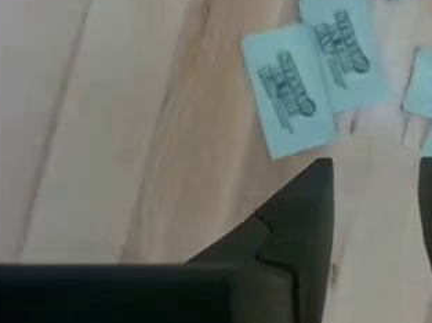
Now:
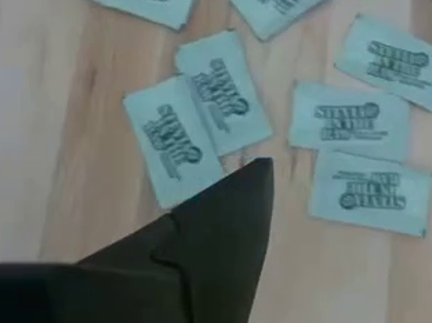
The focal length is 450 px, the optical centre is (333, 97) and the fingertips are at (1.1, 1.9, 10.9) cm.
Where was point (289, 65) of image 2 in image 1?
[413, 29]
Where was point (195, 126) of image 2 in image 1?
[312, 78]
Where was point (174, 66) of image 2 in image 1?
[297, 12]
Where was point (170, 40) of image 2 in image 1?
out of view
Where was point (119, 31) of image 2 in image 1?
out of view
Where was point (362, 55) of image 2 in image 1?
out of view
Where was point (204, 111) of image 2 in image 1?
[324, 63]
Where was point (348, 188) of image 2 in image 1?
out of view
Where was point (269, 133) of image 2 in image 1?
[386, 95]
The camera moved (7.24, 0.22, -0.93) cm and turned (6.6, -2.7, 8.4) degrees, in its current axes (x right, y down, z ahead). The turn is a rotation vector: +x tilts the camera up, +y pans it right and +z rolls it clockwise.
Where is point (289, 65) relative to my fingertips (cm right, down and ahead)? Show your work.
In image 1: (413, 29)
Lens distortion: small
Without the rotation = (413, 29) rotated by (-6.6, 2.7, -8.4) degrees = (427, 68)
Disparity in x = 427 − 289 = 138 px
Pixels from centre = 427 − 333 = 94 px
Depth = (focal length × move right − pixels from centre × move ahead) ÷ disparity = (450 × 7.24 − 94 × (-0.93)) ÷ 138 = (3258 − (-87.42)) ÷ 138 = 3345.42 ÷ 138 = 24.2 cm
Right of the camera = (x − centre x) × depth ÷ focal length = (289 − 333) × 24.2 ÷ 450 = -2.4 cm
Down from the camera = (y − centre y) × depth ÷ focal length = (65 − 97) × 24.2 ÷ 450 = -1.7 cm
Offset = (right, down, depth) − fingertips = (-2.4, -1.7, 24.2) − (1.1, 1.9, 10.9) = (-3.5, -3.6, 13.3) cm
Would closing now pinch that exact spot? no
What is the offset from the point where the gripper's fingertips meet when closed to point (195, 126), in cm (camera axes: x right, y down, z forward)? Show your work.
In image 1: (312, 78)
Lens distortion: small
Without the rotation = (312, 78) rotated by (-6.6, 2.7, -8.4) degrees = (334, 131)
Disparity in x = 334 − 195 = 139 px
Pixels from centre = 334 − 333 = 1 px
Depth = (focal length × move right − pixels from centre × move ahead) ÷ disparity = (450 × 7.24 − 1 × (-0.93)) ÷ 139 = (3258 − (-0.93)) ÷ 139 = 3258.93 ÷ 139 = 23.4 cm
Right of the camera = (x − centre x) × depth ÷ focal length = (195 − 333) × 23.4 ÷ 450 = -7.2 cm
Down from the camera = (y − centre y) × depth ÷ focal length = (126 − 97) × 23.4 ÷ 450 = 1.5 cm
Offset = (right, down, depth) − fingertips = (-7.2, 1.5, 23.4) − (1.1, 1.9, 10.9) = (-8.3, -0.4, 12.5) cm
Would closing now pinch that exact spot? no
